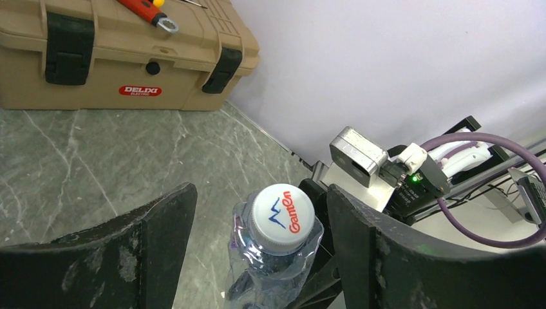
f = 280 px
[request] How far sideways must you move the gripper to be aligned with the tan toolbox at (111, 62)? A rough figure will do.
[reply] left by 10 in
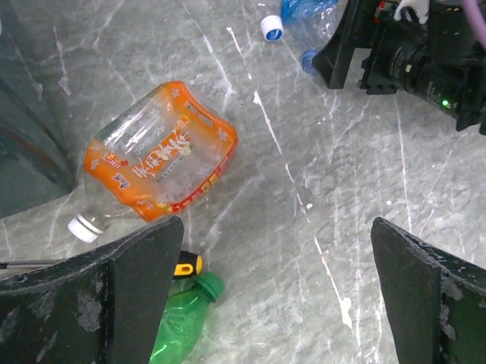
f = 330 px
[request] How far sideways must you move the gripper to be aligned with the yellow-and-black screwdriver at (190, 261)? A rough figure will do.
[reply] left by 4 in
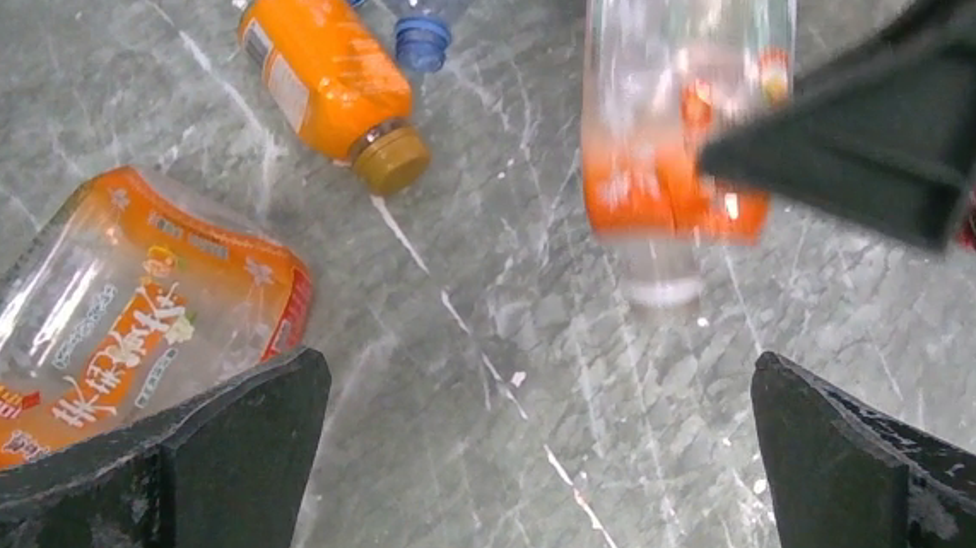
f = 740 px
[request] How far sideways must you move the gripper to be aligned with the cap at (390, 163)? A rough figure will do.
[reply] left by 3 in
